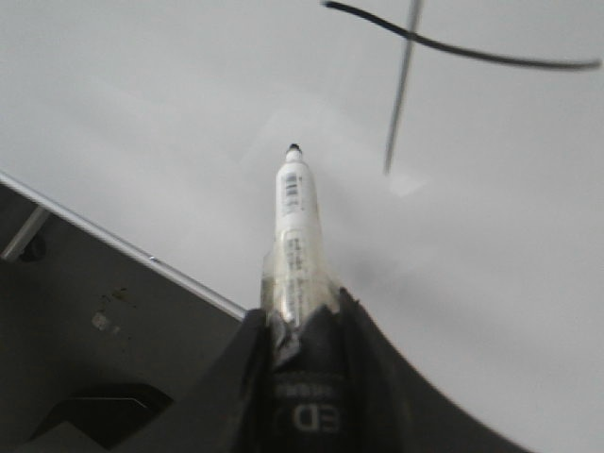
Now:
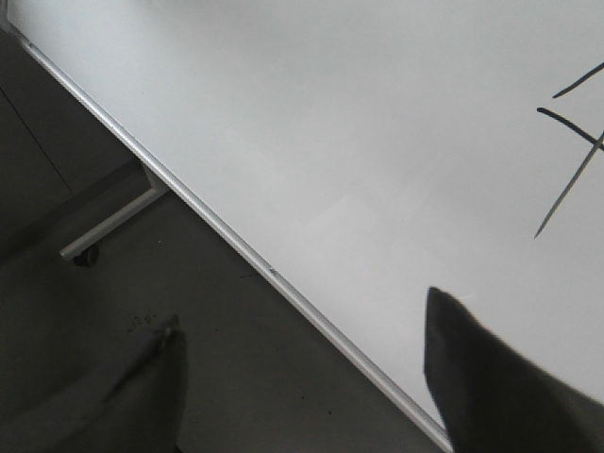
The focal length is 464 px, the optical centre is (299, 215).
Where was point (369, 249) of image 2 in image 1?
[228, 216]
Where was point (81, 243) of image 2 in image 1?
[21, 240]
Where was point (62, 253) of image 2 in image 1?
[4, 256]
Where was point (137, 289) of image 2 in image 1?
[95, 268]
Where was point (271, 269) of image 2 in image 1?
[152, 258]
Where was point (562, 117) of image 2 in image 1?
[360, 9]
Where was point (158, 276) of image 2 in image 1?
[111, 249]
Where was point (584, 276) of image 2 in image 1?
[445, 202]
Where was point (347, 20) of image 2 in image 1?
out of view
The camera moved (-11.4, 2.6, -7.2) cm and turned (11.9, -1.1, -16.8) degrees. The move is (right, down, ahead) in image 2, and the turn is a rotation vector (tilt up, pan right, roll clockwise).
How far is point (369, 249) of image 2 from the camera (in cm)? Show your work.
Match in image 1: (228, 216)
Lens distortion: small
With the camera's turn undone = (228, 216) rotated by (-11.9, 1.1, 16.8) degrees = (224, 292)
Disparity in x = 224 − 369 = -145 px
Pixels from centre = 224 − 299 = -75 px
Depth = (focal length × move right − pixels from centre × move ahead) ÷ disparity = (464 × (-11.4) − (-75) × (-7.2)) ÷ (-145) = (-5289.6 − 540) ÷ (-145) = -5829.6 ÷ (-145) = 40.2 cm
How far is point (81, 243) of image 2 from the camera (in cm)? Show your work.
Match in image 1: (21, 240)
Lens distortion: small
With the camera's turn undone = (21, 240) rotated by (-11.9, 1.1, 16.8) degrees = (20, 255)
Disparity in x = 20 − 81 = -61 px
Pixels from centre = 20 − 299 = -279 px
Depth = (focal length × move right − pixels from centre × move ahead) ÷ disparity = (464 × (-11.4) − (-279) × (-7.2)) ÷ (-61) = (-5289.6 − 2008.8) ÷ (-61) = -7298.4 ÷ (-61) = 119.6 cm
